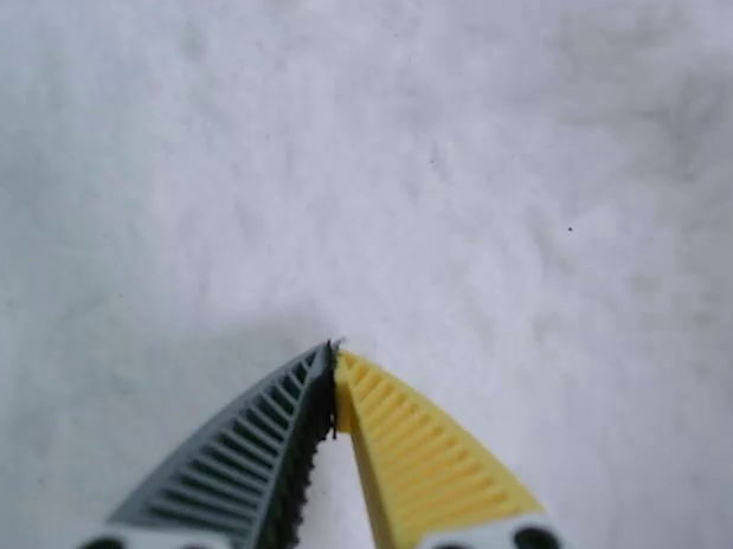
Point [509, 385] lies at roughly 0.140 m from the camera.
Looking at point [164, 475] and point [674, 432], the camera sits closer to point [164, 475].
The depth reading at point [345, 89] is 0.154 m.
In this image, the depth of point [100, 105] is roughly 0.158 m.
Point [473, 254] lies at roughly 0.145 m from the camera.
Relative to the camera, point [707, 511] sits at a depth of 0.132 m.
